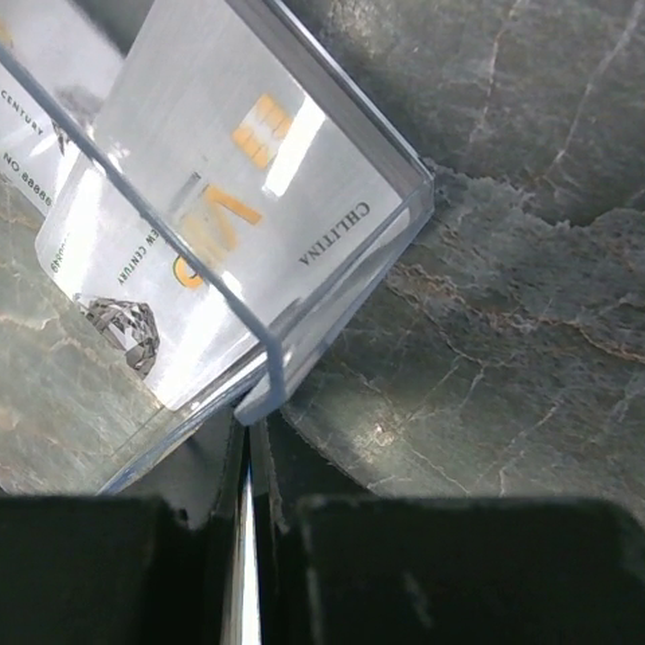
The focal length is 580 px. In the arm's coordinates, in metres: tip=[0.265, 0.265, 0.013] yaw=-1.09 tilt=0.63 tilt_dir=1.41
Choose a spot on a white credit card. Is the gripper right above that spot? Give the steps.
White credit card: at (250, 171)
Spot straight below the gripper: (259, 381)
Error right in the picture ≈ 0.006 m
Error up in the picture ≈ 0.060 m
Picture right, in the arm's axes = (cos(yaw), sin(yaw)) = (cos(-1.09), sin(-1.09)) = (0.462, -0.887)
Picture up, in the arm's axes = (-sin(yaw), cos(yaw)) = (0.887, 0.462)
Move = error right × picture right + error up × picture up = 0.006 × (0.462, -0.887) + 0.060 × (0.887, 0.462) = (0.056, 0.022) m
Target = tip + move = (0.265, 0.265) + (0.056, 0.022) = (0.321, 0.287) m
Distance to move = √(0.056² + 0.022²) = 0.060 m
Lined up (within 0.02 m)? 0.060 ≥ 0.02, so no
